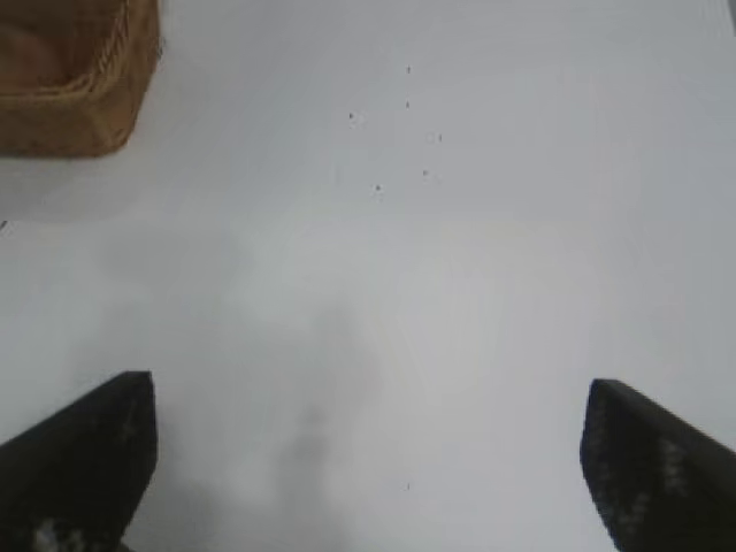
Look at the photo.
**Question:** 170 mm — is the point at (105, 514) closer than that to the camera?
[A] No
[B] Yes
**Answer:** B

**Question:** please estimate depth for the point at (89, 461)
[A] 47 mm
[B] 95 mm
[C] 23 mm
[D] 190 mm
**Answer:** B

**Question:** What's the z-distance of the point at (656, 485) from the camera?
[A] 96 mm
[B] 156 mm
[C] 60 mm
**Answer:** A

